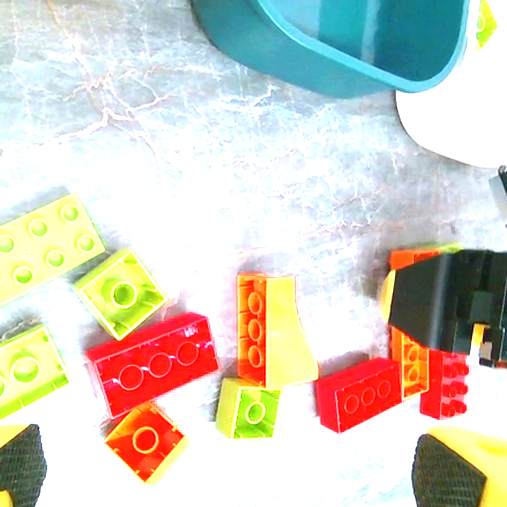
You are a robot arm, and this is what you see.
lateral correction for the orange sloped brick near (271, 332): Right
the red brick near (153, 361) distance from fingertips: 5.9 inches
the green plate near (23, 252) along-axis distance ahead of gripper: 4.7 inches
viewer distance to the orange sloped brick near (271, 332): 10.0 inches
